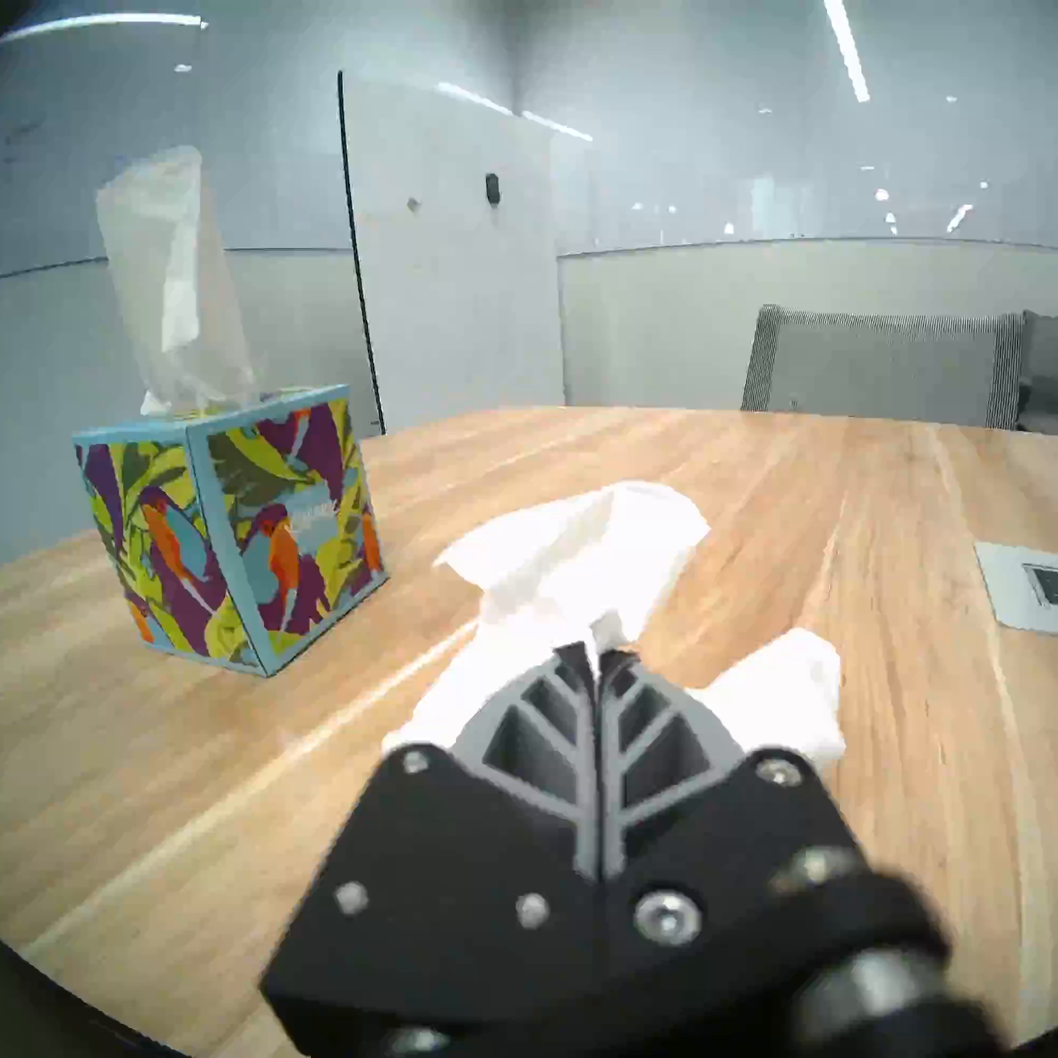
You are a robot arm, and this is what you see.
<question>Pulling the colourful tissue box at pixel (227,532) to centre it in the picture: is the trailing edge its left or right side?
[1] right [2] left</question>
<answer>[2] left</answer>
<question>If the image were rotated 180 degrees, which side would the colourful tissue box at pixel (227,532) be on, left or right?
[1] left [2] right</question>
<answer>[2] right</answer>
